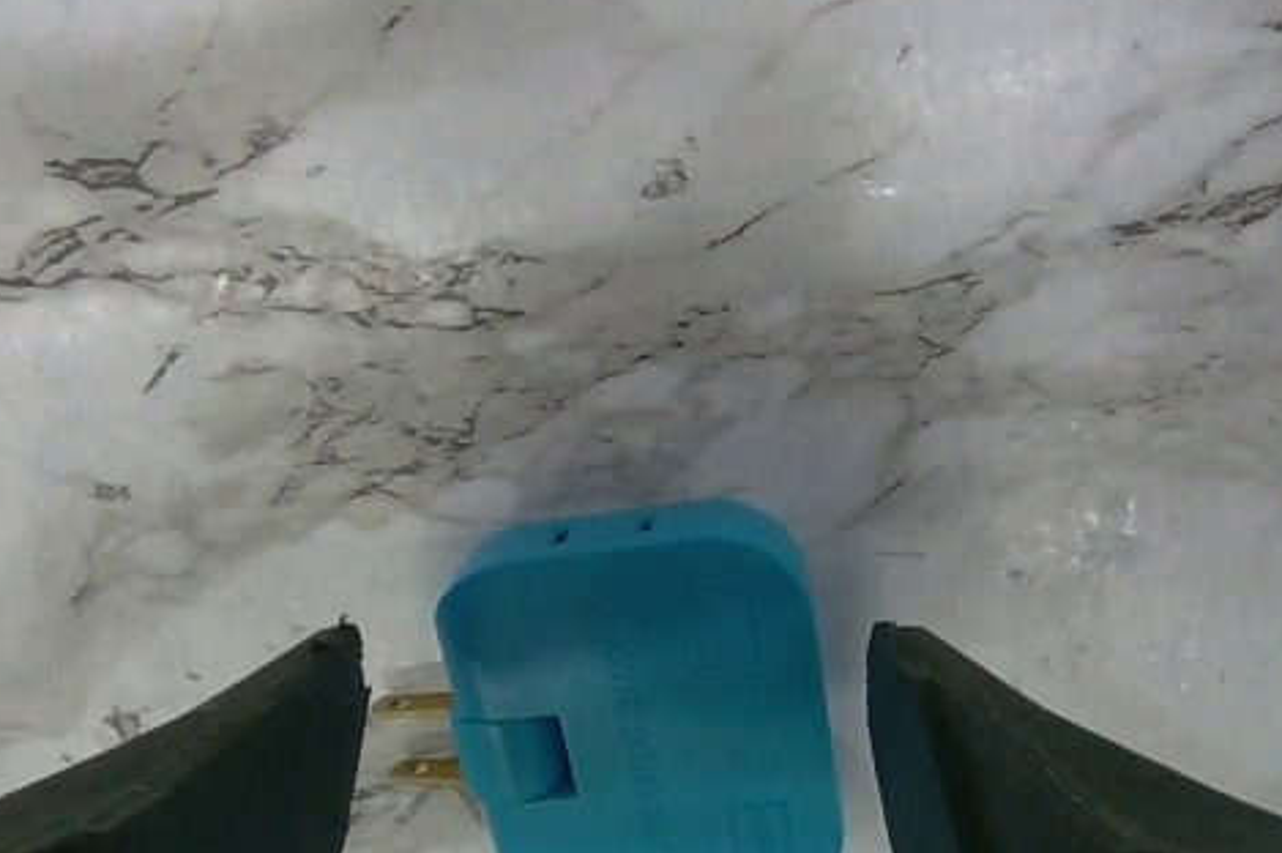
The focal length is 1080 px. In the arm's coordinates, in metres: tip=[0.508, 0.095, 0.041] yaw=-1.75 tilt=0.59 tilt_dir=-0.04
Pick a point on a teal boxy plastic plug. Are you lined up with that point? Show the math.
Teal boxy plastic plug: at (630, 652)
Spot straight below the gripper: (628, 639)
Error right in the image ≈ 0.000 m
Error up in the image ≈ -0.002 m
Image right, in the arm's axes = (cos(yaw), sin(yaw)) = (cos(-1.75), sin(-1.75)) = (-0.178, -0.984)
Image up, in the arm's axes = (-sin(yaw), cos(yaw)) = (0.984, -0.178)
Move = error right × image right + error up × image up = 0.000 × (-0.178, -0.984) + (-0.002) × (0.984, -0.178) = (-0.002, 0.000) m
Target = tip + move = (0.508, 0.095) + (-0.002, 0.000) = (0.506, 0.095) m
Length of the move = √((-0.002)² + 0.000²) = 0.002 m
Lined up (within 0.02 m)? 0.002 < 0.02, so yes
